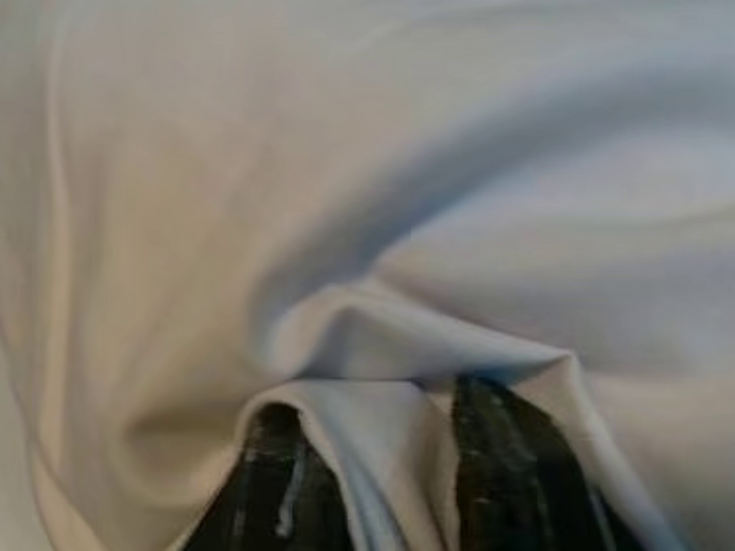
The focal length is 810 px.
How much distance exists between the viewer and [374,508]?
84mm

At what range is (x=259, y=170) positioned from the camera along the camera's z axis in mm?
112

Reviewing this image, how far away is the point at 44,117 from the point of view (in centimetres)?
16.2

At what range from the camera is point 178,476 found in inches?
4.26

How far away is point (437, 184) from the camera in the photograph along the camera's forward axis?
0.104m

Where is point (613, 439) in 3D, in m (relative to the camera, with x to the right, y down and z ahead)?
(0.027, 0.018, 0.092)

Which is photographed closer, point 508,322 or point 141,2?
point 508,322

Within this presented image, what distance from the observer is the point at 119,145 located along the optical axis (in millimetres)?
136

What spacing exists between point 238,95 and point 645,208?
0.061m

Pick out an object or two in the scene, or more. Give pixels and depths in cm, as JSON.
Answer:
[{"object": "pillow", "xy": [305, 164], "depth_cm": 10.8}]

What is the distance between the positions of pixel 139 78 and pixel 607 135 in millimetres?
80

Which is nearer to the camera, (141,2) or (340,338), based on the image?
(340,338)

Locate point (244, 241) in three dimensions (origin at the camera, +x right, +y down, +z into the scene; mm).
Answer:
(-17, -4, 107)

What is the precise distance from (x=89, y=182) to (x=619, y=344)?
0.311 ft

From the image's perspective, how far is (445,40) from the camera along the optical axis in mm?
114

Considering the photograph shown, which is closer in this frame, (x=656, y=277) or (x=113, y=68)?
(x=656, y=277)

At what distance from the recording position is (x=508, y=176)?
104 mm

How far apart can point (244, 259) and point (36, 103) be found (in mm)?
91
